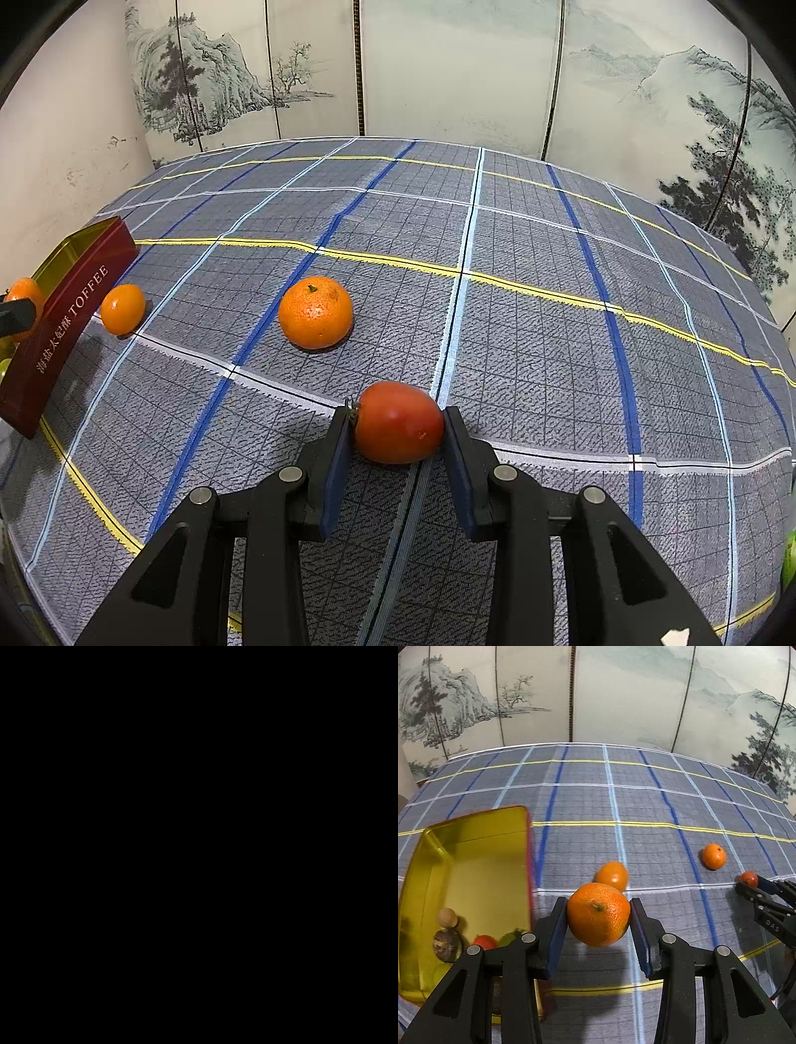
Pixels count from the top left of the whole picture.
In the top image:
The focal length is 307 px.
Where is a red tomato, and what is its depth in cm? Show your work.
Location: (398, 422)
Edges: (356, 422), (443, 422)
Size in the image = 443 − 356 = 87 px
Actual size ≈ 3.1 cm
Depth = focal length × actual size / size in the image = 307 × 3.1 / 87 = 10.9 cm
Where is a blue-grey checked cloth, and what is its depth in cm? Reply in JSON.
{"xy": [521, 299], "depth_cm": 17.7}
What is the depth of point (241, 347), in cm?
15.4
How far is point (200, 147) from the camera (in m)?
1.036
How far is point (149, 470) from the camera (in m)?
0.105
